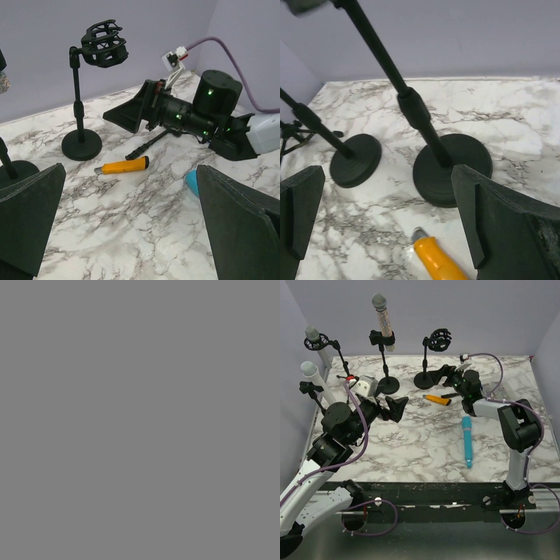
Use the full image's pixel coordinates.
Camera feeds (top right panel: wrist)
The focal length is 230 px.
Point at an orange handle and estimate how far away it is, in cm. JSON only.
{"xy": [439, 262], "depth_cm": 24.2}
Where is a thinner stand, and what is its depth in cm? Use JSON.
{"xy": [357, 160], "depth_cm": 40.2}
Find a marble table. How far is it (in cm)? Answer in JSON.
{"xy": [517, 122], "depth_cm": 31.4}
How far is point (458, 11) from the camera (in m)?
0.331
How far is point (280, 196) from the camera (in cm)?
9.4
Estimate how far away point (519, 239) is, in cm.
6.9
